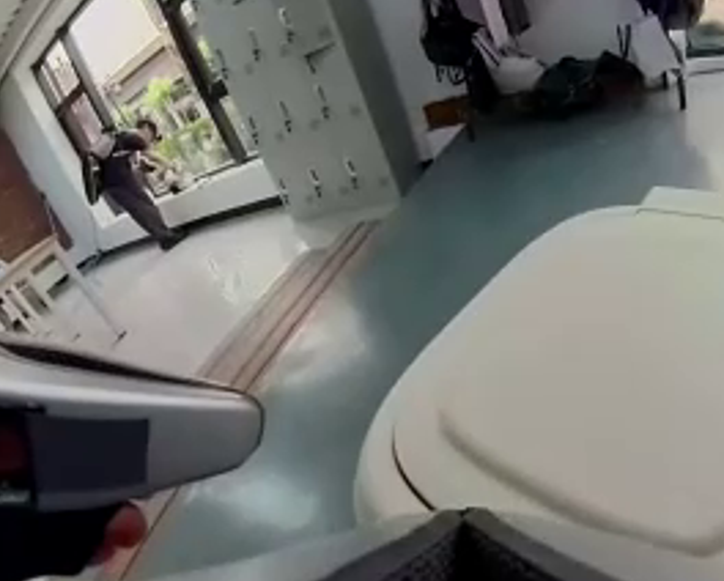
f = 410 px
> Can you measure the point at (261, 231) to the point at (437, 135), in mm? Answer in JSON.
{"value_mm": 1454}
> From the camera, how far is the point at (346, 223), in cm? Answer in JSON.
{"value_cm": 247.8}
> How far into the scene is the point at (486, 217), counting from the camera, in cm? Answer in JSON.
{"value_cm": 117.9}
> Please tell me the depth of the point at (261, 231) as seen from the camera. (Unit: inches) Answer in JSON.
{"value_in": 121.6}
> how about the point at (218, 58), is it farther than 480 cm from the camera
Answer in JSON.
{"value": false}
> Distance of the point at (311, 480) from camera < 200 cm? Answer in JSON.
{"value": true}
